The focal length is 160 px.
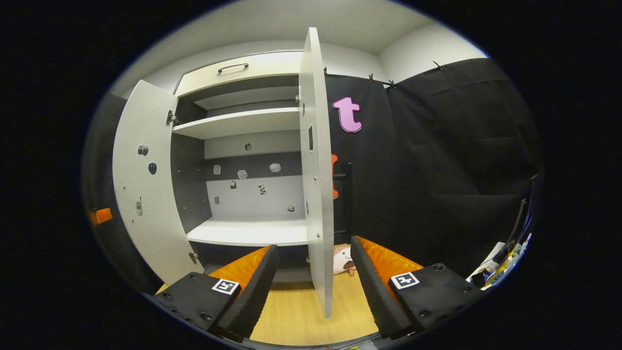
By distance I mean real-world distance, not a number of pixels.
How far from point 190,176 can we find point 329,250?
0.833 feet

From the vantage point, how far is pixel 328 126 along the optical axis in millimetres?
72

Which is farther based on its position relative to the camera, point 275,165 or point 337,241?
point 337,241

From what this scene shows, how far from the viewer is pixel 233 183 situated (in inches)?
10.23

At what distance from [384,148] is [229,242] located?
43.2cm

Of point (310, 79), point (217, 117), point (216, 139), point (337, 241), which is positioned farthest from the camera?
point (337, 241)

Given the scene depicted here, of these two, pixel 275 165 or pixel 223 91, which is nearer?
pixel 223 91

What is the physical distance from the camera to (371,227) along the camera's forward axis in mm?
412

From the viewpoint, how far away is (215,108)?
23.5 centimetres

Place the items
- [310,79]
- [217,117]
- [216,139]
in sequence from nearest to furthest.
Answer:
[310,79]
[217,117]
[216,139]

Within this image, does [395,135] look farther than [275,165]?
Yes

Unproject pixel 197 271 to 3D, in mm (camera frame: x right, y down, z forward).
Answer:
(-200, 183, 169)

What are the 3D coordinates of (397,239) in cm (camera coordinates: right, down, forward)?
(27.4, 22.0, 41.1)

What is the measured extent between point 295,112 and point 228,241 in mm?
211

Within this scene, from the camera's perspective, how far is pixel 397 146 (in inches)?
15.84

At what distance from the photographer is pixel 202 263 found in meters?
0.193

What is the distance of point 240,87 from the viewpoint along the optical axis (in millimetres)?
173

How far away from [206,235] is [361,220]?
1.233 ft

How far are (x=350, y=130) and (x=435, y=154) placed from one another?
236 millimetres

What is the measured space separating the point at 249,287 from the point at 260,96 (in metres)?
0.284

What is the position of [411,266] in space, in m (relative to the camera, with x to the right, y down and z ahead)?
(0.070, 0.070, 0.077)

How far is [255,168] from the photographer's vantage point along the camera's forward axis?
0.260m

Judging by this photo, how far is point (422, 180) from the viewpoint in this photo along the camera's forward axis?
1.117 feet
